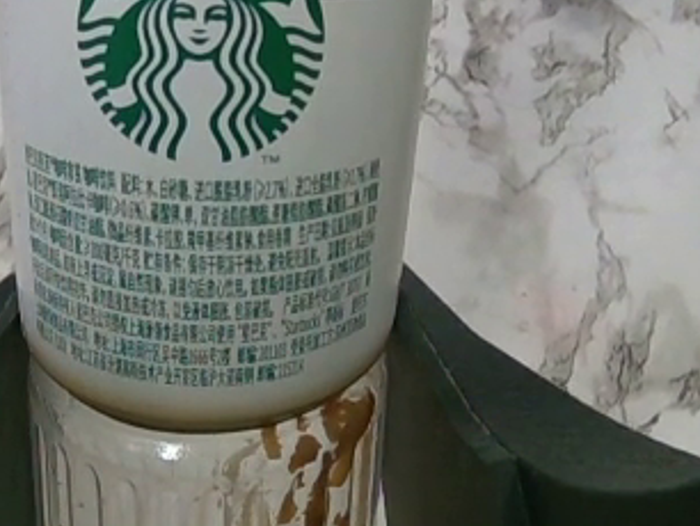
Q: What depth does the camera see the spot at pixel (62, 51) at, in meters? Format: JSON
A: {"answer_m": 0.091}
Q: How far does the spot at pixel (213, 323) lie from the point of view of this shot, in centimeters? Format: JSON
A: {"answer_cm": 10.2}
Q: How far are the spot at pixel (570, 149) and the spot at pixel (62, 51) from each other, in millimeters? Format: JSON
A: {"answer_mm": 364}
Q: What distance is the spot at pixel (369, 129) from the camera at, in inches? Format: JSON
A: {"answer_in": 4.0}
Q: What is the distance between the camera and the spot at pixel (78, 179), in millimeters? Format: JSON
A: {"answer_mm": 97}
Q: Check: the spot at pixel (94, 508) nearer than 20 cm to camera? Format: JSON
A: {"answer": true}
